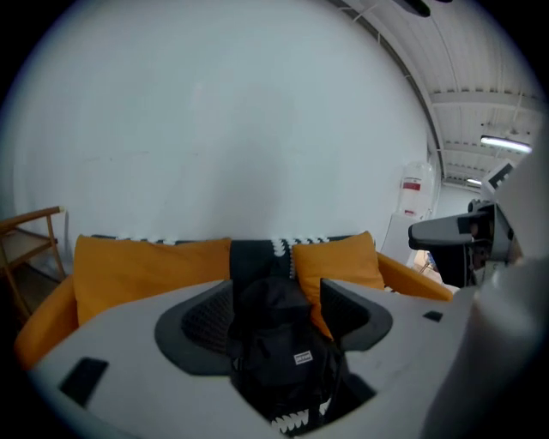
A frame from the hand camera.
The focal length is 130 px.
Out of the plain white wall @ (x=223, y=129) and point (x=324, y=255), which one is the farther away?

point (x=324, y=255)

